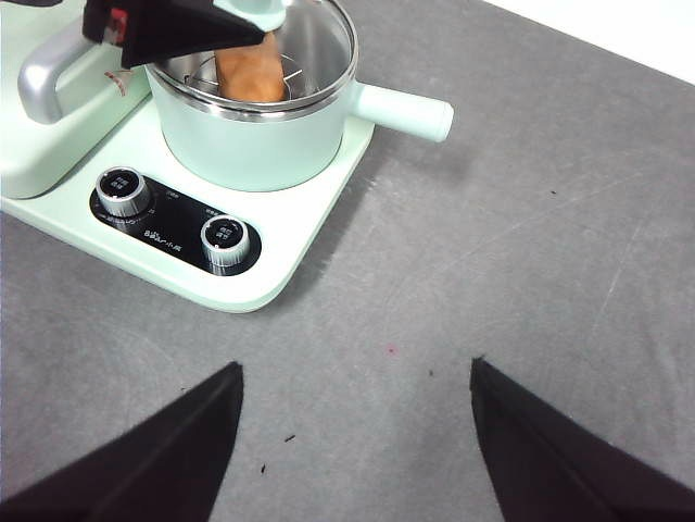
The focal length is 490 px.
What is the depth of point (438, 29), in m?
0.635
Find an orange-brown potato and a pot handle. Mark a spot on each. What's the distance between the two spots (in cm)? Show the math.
Orange-brown potato: at (250, 71), depth ≈ 35.8 cm
Pot handle: at (416, 114), depth ≈ 38.3 cm
Gap across the image ≈ 12.6 cm
Depth gap = 38.3 − 35.8 = 2.5 cm
Straight-line distance = √(gap across the image² + depth gap²) = √(12.6² + 2.5²) = 12.8 cm
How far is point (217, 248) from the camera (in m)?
0.347
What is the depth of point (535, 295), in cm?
45.7
